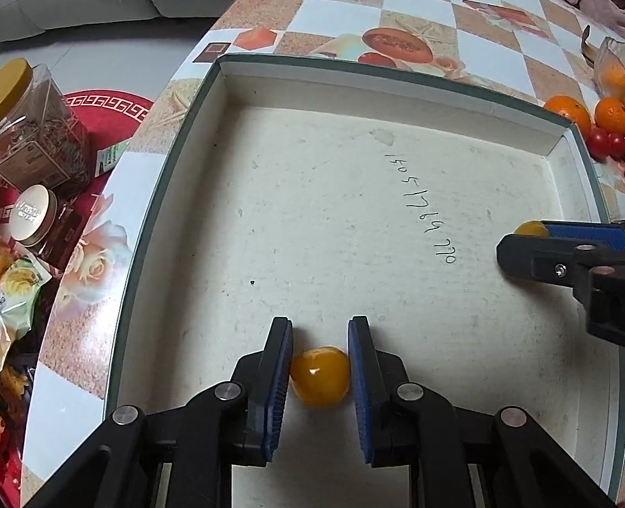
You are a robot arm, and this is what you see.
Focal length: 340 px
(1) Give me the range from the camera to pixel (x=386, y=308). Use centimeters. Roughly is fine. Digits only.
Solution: 14
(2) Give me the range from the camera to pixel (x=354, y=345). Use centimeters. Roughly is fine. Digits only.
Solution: 10
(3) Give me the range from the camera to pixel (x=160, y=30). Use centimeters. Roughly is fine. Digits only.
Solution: 103
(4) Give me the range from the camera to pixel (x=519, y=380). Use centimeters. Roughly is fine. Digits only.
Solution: 13
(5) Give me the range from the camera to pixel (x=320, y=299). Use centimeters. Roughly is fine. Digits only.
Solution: 14
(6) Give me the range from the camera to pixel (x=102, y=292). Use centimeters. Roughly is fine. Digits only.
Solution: 14
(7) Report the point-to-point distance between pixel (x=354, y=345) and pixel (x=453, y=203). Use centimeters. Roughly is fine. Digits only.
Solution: 9
